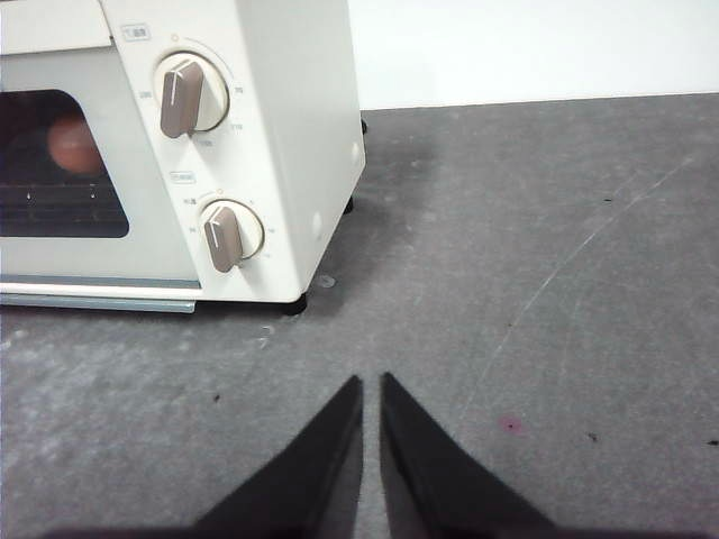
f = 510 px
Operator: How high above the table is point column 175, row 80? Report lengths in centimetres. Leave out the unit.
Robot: 16.1
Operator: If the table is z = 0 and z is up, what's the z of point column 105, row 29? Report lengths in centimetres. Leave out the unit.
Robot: 18.1
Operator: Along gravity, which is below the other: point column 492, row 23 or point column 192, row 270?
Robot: point column 192, row 270
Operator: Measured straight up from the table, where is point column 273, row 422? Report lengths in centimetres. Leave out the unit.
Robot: 0.0
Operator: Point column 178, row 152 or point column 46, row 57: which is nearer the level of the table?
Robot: point column 178, row 152
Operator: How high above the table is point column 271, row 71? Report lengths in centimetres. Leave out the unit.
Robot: 15.4
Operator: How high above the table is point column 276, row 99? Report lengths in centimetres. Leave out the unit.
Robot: 14.0
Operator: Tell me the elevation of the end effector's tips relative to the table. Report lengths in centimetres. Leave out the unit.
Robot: 11.6
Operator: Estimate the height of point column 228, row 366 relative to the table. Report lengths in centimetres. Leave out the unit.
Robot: 0.0
